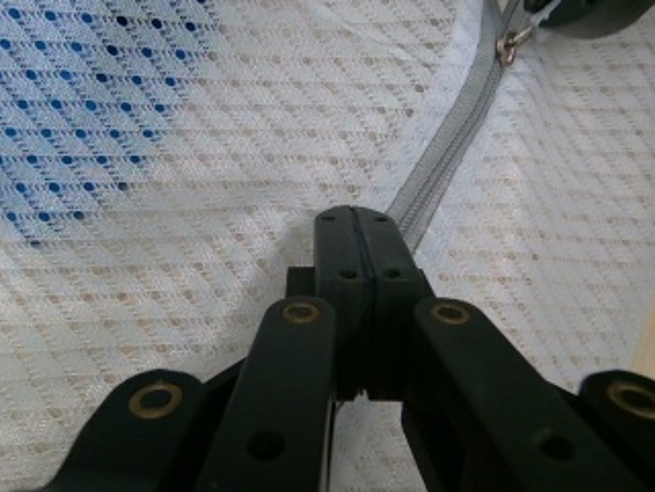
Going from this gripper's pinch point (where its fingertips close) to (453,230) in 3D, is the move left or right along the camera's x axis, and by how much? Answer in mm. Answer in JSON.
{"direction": "right", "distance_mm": 25}

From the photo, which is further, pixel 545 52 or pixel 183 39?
pixel 545 52

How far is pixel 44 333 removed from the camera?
96 mm

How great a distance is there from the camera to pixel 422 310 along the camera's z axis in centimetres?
7.0

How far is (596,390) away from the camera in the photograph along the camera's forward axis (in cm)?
5.6

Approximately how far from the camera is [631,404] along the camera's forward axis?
55 millimetres

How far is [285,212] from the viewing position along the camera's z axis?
0.111 m

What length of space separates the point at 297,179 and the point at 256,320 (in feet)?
0.120

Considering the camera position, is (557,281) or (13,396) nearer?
(13,396)

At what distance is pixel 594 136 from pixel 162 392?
0.444 ft

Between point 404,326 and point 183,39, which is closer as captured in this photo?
point 404,326

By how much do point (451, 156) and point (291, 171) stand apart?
4.4cm

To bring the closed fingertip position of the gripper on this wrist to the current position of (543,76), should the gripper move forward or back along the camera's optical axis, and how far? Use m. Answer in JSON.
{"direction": "forward", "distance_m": 0.020}

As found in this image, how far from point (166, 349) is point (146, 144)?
0.049 metres

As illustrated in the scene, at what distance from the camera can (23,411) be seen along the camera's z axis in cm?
9.3

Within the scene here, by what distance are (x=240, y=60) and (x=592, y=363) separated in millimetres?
123

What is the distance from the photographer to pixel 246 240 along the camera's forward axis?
0.108 m

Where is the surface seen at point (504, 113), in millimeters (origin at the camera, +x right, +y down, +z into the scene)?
(50, -37, 126)

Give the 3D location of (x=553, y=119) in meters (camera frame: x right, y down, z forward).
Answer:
(0.066, -0.037, 0.130)

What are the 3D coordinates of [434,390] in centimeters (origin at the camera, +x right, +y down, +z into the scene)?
(1.5, 2.0, 6.2)

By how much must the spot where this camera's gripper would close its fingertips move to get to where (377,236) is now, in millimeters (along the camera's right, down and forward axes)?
(2, -4, -22)

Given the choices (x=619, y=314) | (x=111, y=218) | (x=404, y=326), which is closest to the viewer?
(x=404, y=326)

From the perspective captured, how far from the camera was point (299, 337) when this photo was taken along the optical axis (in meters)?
0.064

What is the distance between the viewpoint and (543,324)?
0.118 metres

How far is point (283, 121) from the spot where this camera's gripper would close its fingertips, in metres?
0.039

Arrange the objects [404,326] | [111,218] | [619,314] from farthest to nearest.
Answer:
[619,314]
[111,218]
[404,326]

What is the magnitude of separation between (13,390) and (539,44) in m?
0.164
